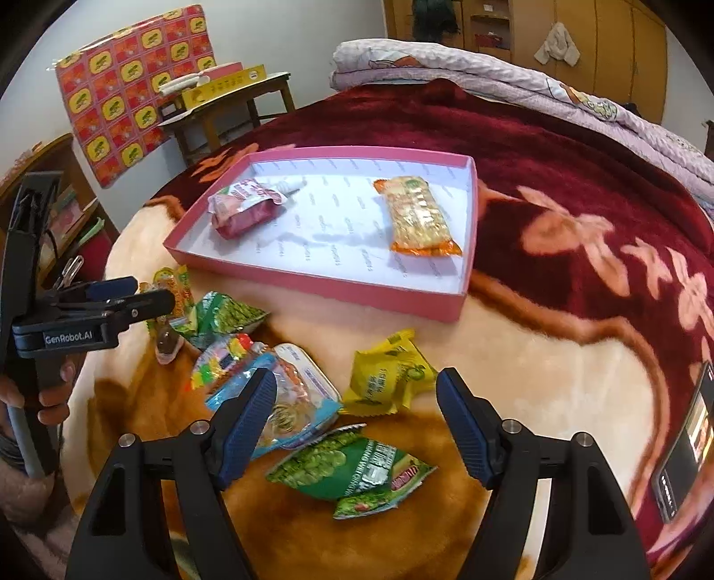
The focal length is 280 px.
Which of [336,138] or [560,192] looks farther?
[336,138]

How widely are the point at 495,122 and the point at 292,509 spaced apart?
66.4cm

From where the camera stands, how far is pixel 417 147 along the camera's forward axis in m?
0.333

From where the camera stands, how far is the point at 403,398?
141mm

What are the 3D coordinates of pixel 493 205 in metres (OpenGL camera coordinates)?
(0.129, 0.091, -0.228)

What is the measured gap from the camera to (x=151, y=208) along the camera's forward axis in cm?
36.8

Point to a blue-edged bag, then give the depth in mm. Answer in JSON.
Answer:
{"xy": [290, 402], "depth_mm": 136}

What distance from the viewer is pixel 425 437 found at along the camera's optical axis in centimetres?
13.7

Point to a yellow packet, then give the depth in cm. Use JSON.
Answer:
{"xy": [388, 379], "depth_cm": 13.4}

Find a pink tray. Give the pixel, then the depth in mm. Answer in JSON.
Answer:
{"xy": [313, 279], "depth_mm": 177}

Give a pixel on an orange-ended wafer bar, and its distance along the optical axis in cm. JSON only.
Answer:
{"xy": [417, 219], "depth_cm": 20.0}

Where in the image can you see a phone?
[687, 446]

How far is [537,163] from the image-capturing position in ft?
1.024

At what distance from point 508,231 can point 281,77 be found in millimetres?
1457

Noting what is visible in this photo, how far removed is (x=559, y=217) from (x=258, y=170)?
36.1 centimetres

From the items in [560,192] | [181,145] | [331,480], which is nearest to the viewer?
[331,480]

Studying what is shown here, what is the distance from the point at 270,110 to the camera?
1439 mm

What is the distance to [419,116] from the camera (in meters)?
0.438

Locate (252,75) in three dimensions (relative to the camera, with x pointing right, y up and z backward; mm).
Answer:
(-527, 1126, -952)

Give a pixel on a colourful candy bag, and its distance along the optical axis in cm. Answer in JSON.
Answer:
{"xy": [219, 357], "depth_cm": 14.0}

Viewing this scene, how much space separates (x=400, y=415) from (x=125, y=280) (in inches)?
10.54

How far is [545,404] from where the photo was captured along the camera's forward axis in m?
0.131

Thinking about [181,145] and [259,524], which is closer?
[259,524]
